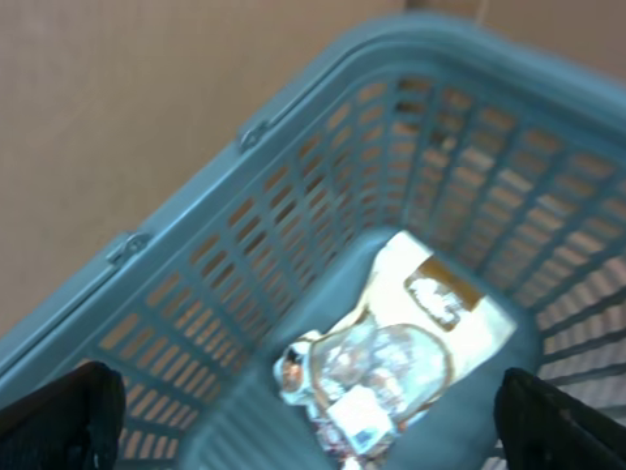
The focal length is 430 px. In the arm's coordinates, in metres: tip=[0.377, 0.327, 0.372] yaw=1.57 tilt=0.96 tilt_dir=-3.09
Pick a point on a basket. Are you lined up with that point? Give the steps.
Basket: at (213, 223)
Spot straight below the gripper: (325, 448)
Offset right in the picture ≈ -0.069 m
Offset up in the picture ≈ 0.124 m
Picture right, in the arm's axes = (cos(yaw), sin(yaw)) = (cos(1.57), sin(1.57)) = (0.001, 1.000)
Picture up, in the arm's axes = (-sin(yaw), cos(yaw)) = (-1.000, 0.001)
Move = offset right × picture right + offset up × picture up = -0.069 × (0.001, 1.000) + 0.124 × (-1.000, 0.001) = (-0.124, -0.069) m
Target = tip + move = (0.377, 0.327) + (-0.124, -0.069) = (0.253, 0.258) m
Length of the move = √((-0.124)² + (-0.069)²) = 0.142 m
Lined up (within 0.02 m)? 0.142 ≥ 0.02, so no
